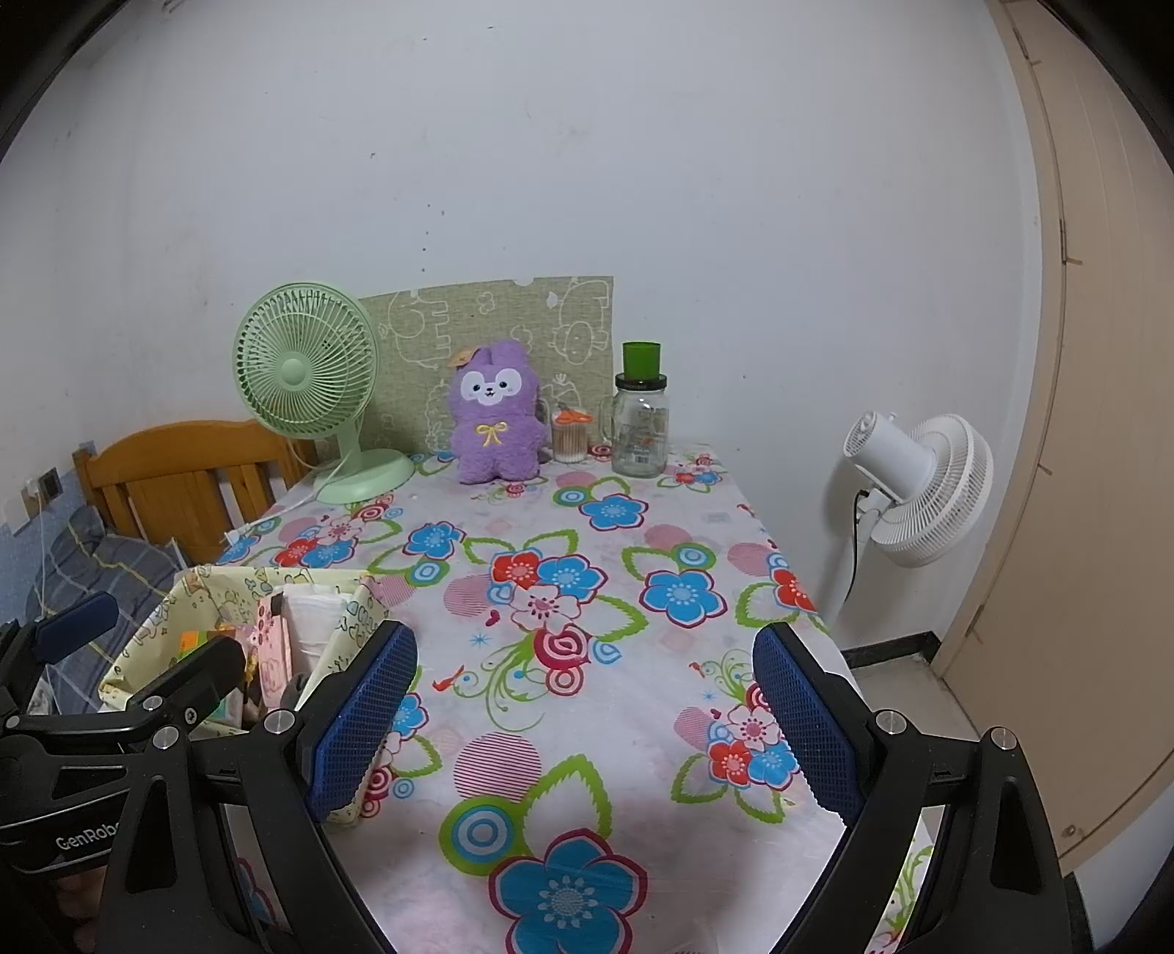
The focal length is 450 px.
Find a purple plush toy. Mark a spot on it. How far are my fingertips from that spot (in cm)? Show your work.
Where the fingertips would meet: pixel (586, 627), depth: about 12.9 cm
Purple plush toy: pixel (496, 415), depth: about 62.6 cm
Forward = object depth - fingertip depth = 62.6 - 12.9 = 49.7 cm
Right of the fingertips: about -12.4 cm
Down from the fingertips: about -16.0 cm
Total distance = sqrt(forward^2 + right^2 + down^2) = sqrt(49.7^2 + (-12.4)^2 + (-16.0)^2) = 53.7 cm
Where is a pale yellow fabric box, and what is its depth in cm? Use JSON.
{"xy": [353, 613], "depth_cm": 25.6}
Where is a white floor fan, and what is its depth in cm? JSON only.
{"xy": [914, 478], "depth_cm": 60.4}
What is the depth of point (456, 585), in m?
0.436
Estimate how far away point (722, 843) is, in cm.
20.1
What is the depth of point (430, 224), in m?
0.594
